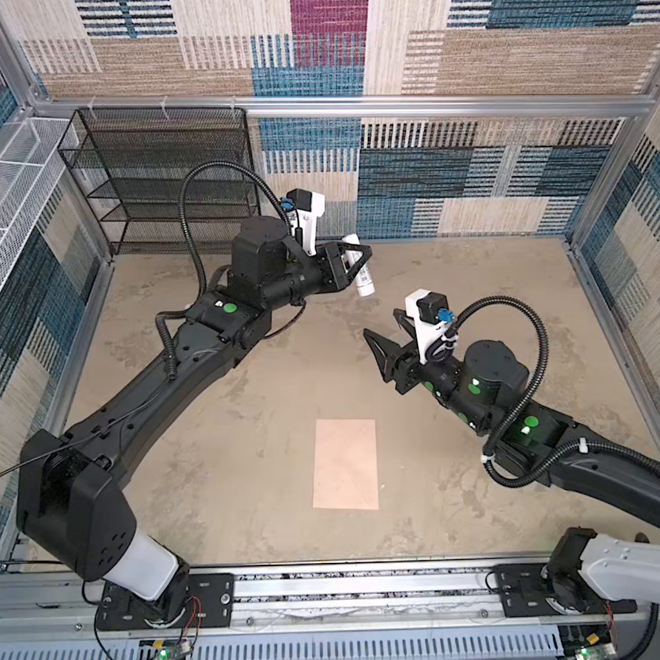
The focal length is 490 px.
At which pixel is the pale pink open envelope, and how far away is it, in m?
(345, 467), 0.882 m
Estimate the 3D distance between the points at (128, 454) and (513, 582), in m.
0.632
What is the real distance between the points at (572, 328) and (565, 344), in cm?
4.9
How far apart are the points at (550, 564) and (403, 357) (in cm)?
35.3
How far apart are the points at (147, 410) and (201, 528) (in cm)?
44.6
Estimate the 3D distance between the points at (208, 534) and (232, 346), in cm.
43.8
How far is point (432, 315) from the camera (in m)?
0.597
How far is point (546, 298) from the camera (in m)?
1.118
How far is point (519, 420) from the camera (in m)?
0.587
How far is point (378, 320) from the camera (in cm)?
107.5
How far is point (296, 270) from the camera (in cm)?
64.0
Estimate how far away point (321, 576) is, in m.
0.782
